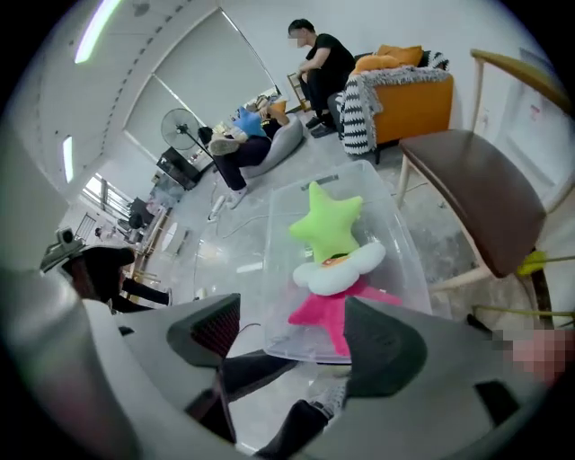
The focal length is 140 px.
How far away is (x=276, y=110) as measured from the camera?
3.572 feet

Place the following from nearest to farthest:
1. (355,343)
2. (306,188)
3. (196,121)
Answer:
1. (355,343)
2. (306,188)
3. (196,121)

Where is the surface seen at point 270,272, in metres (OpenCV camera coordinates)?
(-0.070, 0.145, 0.454)

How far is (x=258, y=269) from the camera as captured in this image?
80.6 centimetres

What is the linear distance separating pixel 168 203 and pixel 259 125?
3.737 metres

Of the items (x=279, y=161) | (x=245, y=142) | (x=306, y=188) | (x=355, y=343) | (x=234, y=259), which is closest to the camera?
(x=355, y=343)

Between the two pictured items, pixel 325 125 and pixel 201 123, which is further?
pixel 201 123

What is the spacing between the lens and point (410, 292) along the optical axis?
0.260 m

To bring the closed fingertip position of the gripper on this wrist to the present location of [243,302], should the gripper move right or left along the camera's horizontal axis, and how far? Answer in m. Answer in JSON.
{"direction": "left", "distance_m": 0.285}

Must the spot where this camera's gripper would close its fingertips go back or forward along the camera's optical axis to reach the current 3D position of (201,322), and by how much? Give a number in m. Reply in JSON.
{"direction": "back", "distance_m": 0.058}

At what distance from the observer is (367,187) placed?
0.504m

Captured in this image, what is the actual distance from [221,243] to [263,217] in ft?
1.554

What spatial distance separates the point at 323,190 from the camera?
55.1cm

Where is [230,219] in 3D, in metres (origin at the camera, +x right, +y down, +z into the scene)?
(-0.575, -0.105, 1.218)

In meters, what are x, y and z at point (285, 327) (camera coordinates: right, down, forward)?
(-0.021, 0.347, 0.425)

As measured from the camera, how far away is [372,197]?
47.7 centimetres

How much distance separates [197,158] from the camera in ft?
8.779

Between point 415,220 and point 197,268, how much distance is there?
1.682 meters

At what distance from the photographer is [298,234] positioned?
23.26 inches

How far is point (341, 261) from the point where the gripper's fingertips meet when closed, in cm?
32.9

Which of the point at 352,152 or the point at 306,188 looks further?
the point at 352,152

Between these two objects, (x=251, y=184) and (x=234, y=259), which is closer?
(x=234, y=259)

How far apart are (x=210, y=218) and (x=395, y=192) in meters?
1.646

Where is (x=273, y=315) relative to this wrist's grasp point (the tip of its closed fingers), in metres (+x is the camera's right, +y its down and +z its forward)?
(-0.054, 0.241, 0.314)

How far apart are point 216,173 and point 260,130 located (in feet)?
5.122

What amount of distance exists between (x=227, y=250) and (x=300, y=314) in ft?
2.753

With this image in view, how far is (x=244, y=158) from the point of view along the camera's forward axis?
110.6 centimetres
